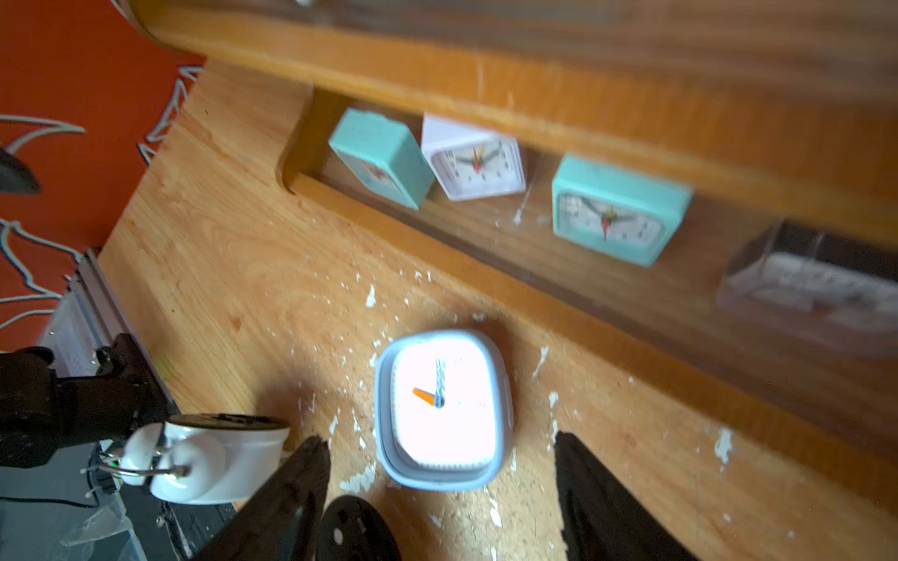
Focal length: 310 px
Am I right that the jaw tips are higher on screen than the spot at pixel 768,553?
yes
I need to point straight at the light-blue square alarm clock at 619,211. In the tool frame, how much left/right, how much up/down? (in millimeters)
right 90 millimeters, then up 43 millimeters
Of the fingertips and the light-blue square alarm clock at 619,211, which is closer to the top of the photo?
the light-blue square alarm clock at 619,211
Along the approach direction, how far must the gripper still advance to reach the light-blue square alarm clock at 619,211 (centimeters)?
9.4 centimeters
